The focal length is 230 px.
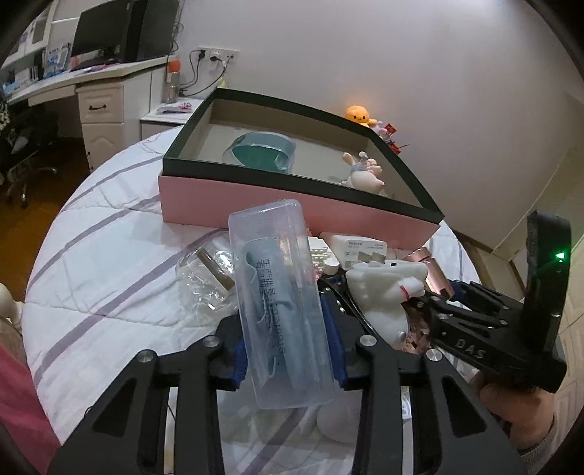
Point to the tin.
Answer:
(431, 266)

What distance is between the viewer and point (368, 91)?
3.488ft

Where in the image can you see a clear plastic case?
(277, 277)

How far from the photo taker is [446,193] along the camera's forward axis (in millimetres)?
1573

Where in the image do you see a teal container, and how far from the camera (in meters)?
(261,154), 0.191 meters

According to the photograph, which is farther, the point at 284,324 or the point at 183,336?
the point at 183,336

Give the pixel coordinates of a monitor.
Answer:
(109, 33)

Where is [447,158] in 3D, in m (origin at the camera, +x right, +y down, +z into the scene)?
(1.249, -0.636, 1.335)

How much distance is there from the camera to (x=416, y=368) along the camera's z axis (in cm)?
6.3

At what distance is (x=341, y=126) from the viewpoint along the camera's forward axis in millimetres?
346

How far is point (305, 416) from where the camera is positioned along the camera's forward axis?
0.335ft

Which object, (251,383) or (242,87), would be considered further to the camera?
(242,87)

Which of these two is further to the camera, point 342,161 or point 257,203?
point 342,161

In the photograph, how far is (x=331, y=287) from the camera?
0.460 feet

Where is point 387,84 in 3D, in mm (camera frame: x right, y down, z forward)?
(606, -933, 1014)

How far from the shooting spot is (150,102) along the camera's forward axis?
84.3 cm

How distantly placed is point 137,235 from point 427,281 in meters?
0.234

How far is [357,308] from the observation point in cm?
13.2

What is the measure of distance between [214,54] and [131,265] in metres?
1.330

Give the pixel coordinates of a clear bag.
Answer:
[204, 270]

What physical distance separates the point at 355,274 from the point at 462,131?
1.822 metres

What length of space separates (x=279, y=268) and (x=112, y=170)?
0.222 meters
